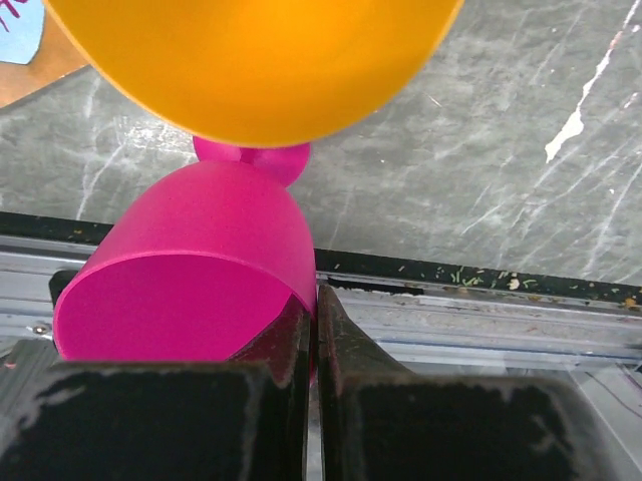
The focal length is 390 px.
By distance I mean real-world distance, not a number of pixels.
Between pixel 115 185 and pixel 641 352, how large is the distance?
0.568 m

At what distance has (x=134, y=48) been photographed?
88 mm

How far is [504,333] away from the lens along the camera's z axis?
401 millimetres

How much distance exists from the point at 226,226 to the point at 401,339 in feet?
1.007

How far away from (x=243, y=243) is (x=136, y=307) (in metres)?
0.066

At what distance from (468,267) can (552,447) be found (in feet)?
1.108

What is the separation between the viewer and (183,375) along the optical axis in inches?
1.44

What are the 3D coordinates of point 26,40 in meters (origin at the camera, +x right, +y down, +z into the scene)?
(-0.157, -0.108, 0.208)

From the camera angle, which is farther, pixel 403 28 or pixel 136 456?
pixel 403 28

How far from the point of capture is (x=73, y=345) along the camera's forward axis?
0.125m

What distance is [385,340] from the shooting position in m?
0.386

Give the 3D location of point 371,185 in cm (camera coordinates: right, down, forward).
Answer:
(3.8, -4.2, 28.7)

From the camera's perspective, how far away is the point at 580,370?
0.452 m

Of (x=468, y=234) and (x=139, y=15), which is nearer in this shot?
(x=139, y=15)

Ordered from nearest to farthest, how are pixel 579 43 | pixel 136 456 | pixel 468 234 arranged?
pixel 136 456 < pixel 579 43 < pixel 468 234

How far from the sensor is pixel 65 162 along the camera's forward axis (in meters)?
0.255

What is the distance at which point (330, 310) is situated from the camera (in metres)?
0.117

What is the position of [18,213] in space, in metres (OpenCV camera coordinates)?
(-0.212, -0.021, 0.273)

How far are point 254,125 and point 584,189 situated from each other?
1.020ft

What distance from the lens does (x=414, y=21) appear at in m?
0.090

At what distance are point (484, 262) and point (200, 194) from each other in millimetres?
280

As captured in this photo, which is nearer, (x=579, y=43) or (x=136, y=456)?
(x=136, y=456)

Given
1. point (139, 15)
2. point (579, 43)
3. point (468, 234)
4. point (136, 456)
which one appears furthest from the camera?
point (468, 234)
